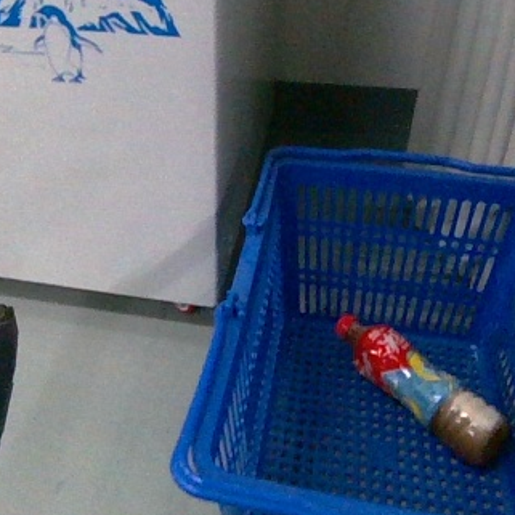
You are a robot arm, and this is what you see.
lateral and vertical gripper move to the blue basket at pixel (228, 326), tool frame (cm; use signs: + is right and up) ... -0.2, -28.6
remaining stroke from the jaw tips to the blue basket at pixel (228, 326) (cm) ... 31.5
